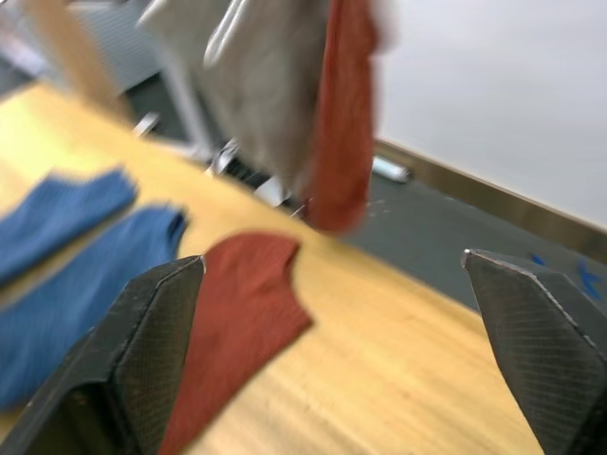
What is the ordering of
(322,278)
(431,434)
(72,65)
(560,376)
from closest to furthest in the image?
1. (560,376)
2. (431,434)
3. (322,278)
4. (72,65)

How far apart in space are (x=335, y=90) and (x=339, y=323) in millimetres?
133

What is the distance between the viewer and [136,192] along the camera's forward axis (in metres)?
0.33

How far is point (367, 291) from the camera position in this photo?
0.771 ft

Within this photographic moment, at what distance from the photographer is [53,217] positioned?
1.022 ft

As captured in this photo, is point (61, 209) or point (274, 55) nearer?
point (274, 55)

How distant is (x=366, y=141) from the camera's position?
0.22 meters

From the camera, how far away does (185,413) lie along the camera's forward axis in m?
0.20

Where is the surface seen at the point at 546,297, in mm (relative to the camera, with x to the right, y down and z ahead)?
(46, 14, 69)

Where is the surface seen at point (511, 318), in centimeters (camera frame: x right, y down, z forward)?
(4.5, 2.0, 7.9)

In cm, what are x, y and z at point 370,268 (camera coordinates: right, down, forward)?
(4.4, 3.0, 24.7)

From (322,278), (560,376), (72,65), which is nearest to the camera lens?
(560,376)

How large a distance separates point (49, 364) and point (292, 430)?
15.1 cm

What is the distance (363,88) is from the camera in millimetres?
196

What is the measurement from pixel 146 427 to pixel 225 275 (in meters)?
0.19

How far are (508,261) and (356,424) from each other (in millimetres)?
135

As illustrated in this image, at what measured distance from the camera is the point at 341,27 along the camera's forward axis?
17.2 centimetres

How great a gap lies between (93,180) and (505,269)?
35.1 cm

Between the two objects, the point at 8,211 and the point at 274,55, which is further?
the point at 8,211

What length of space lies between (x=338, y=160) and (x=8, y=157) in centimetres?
36.7

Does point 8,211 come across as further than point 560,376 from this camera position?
Yes

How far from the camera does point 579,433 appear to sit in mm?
61

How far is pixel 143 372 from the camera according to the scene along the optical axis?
0.06 meters
